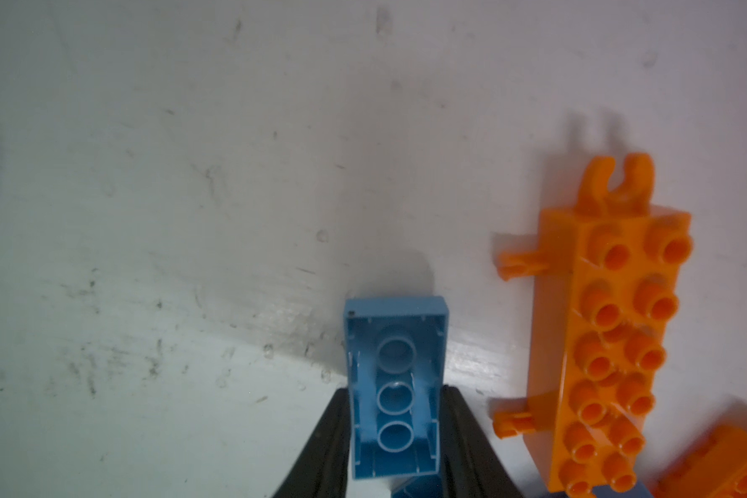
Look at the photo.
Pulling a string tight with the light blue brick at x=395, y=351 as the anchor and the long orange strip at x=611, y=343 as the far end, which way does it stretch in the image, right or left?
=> right
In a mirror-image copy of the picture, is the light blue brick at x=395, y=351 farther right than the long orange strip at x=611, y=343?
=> yes
